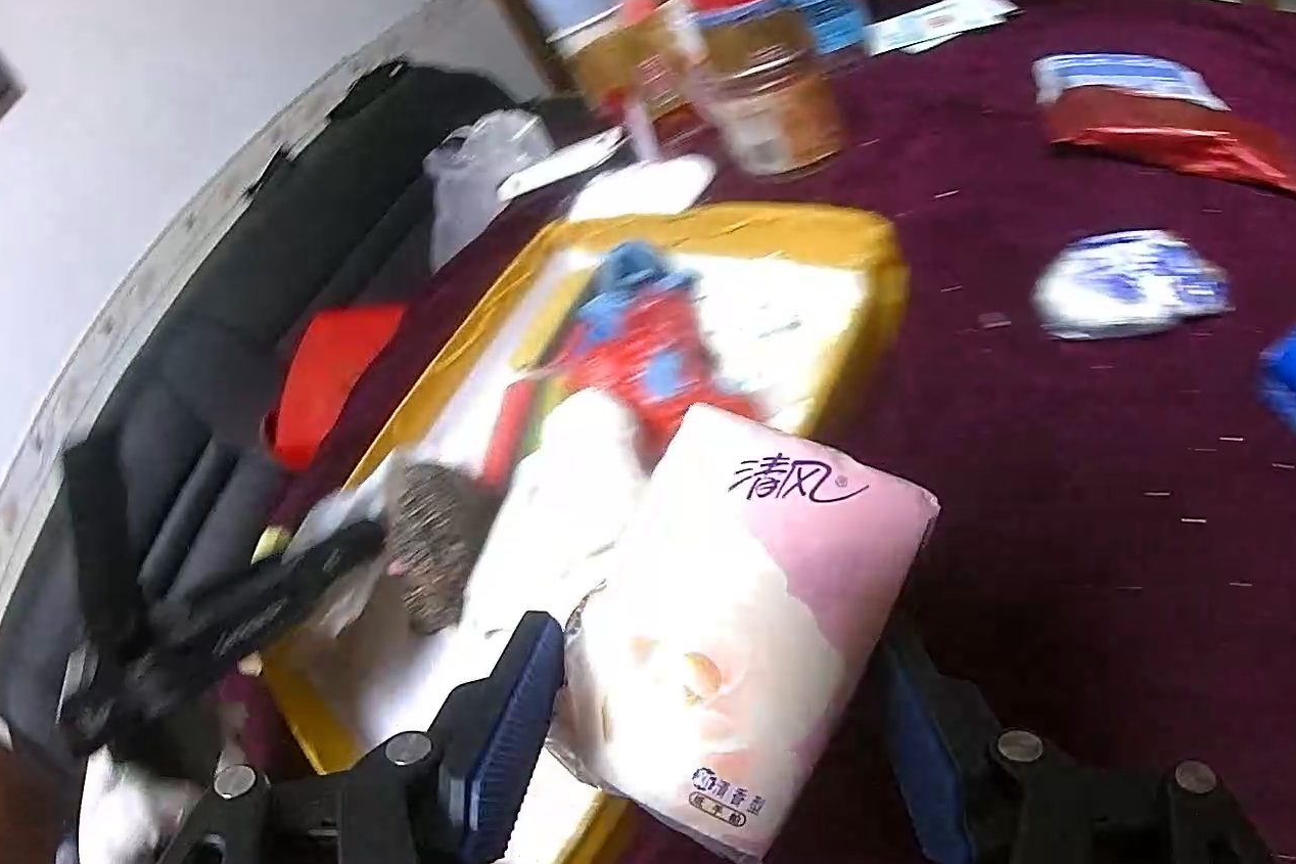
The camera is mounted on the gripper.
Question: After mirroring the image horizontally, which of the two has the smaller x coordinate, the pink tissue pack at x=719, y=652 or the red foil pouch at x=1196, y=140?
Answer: the red foil pouch

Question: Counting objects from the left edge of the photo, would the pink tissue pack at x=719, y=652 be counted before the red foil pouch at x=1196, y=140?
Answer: yes

